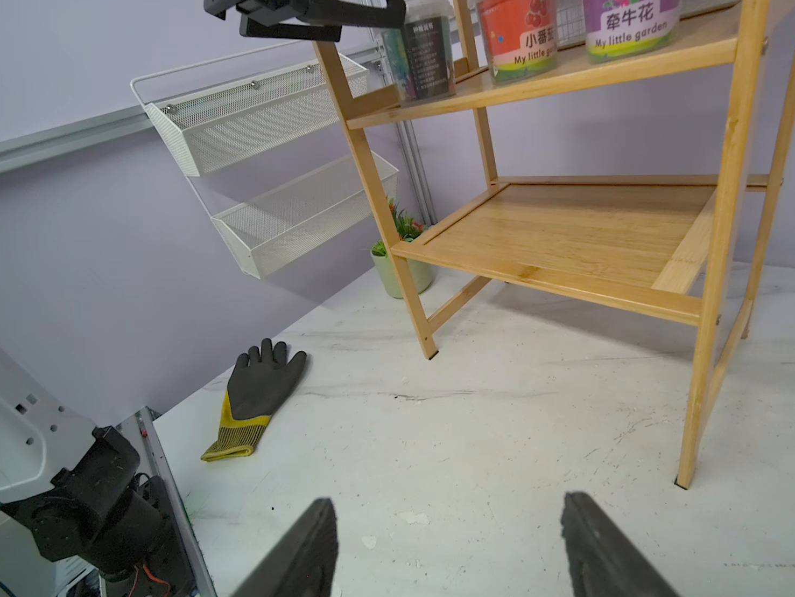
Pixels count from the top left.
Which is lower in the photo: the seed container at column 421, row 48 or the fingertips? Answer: In the photo, the fingertips appear lower than the seed container at column 421, row 48.
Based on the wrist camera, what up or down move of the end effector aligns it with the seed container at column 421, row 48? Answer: Offset is 13.4 cm up.
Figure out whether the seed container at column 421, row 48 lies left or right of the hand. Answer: Easy: left.
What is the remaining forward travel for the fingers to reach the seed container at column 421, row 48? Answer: Approx. 30.9 cm.
